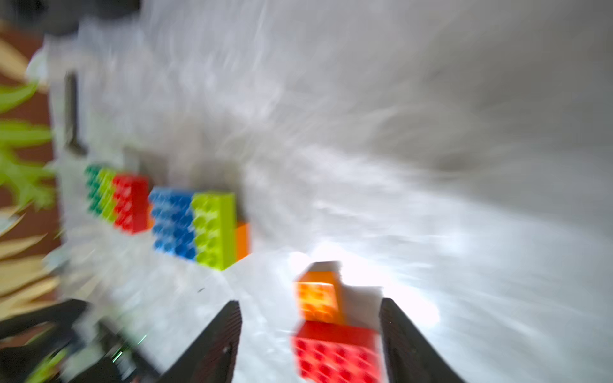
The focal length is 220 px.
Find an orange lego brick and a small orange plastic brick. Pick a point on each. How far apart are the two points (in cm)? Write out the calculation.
Orange lego brick: at (243, 238), depth ≈ 21.6 cm
Small orange plastic brick: at (318, 286), depth ≈ 17.5 cm
Offset across the image ≈ 7.7 cm
Depth offset = 21.6 − 17.5 = 4.1 cm
Straight-line distance = √(offset across the image² + depth offset²) = √(7.7² + 4.1²) = 8.7 cm
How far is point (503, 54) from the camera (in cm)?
12.3
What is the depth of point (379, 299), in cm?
17.4
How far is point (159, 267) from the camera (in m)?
0.308
